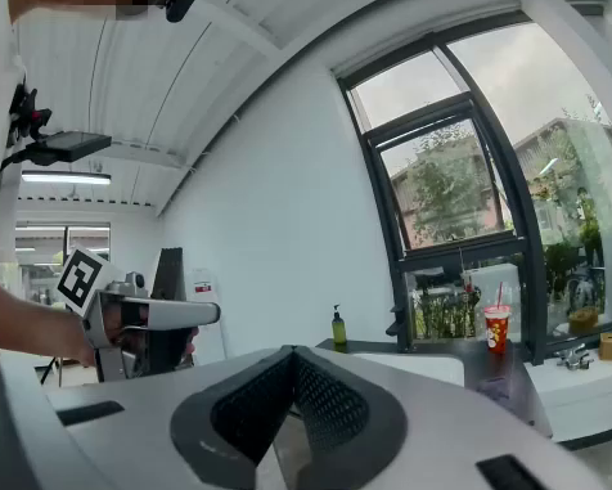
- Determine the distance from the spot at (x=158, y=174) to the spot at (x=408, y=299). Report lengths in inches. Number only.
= 134.9
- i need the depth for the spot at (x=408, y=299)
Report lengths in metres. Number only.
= 1.203
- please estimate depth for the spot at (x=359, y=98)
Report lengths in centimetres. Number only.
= 132.4
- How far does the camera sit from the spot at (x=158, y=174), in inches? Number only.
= 93.6
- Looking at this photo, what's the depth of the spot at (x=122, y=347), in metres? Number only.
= 0.144
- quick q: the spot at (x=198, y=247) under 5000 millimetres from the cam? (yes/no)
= yes
